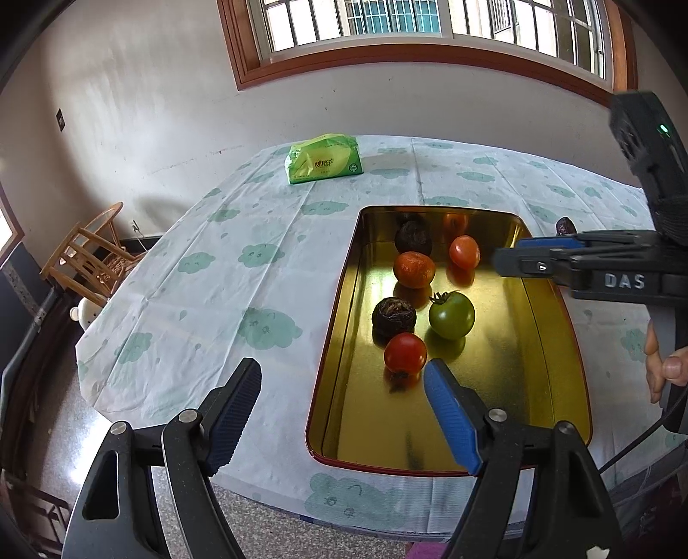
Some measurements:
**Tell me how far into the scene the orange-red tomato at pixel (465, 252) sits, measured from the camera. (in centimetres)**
The depth is 23.4 centimetres.

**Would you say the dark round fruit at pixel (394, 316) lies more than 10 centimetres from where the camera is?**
yes

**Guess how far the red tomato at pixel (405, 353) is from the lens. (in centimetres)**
About 17.5 centimetres from the camera.

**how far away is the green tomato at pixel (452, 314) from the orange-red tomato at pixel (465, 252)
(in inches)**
Roughly 3.3 inches.

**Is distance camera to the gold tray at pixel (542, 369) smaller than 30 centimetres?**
yes

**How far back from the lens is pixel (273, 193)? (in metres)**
Approximately 0.435 metres.

